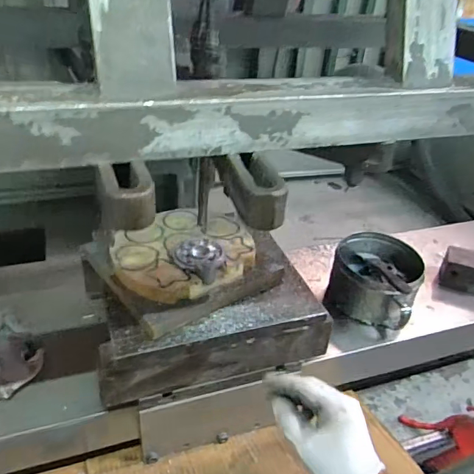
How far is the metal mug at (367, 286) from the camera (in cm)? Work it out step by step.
Edges: (334, 252), (423, 282)
Real size ≈ 14.9 cm
Size in the image = √((423 - 334)² + (282 - 252)²) = 94 px
Focal length ≈ 460 px
Depth = focal length · real size / size in the image = 460 · 14.9 / 94 = 72.9 cm
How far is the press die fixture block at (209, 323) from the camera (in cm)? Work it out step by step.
Edges: (98, 371), (330, 315)
Real size ≈ 30.9 cm
Size in the image = √((330 - 98)² + (371 - 315)²) = 239 px
Depth = focal length · real size / size in the image = 460 · 30.9 / 239 = 59.5 cm
